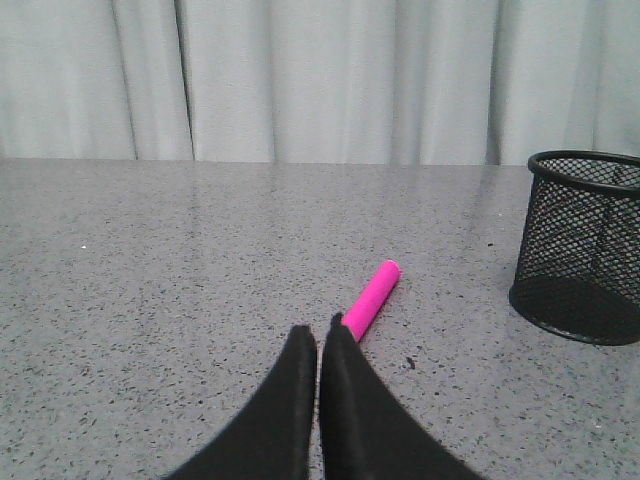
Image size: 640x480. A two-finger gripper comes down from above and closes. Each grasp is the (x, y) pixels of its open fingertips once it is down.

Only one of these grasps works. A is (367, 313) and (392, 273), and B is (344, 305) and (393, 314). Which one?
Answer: B

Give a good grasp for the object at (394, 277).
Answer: [[348, 296], [400, 309]]

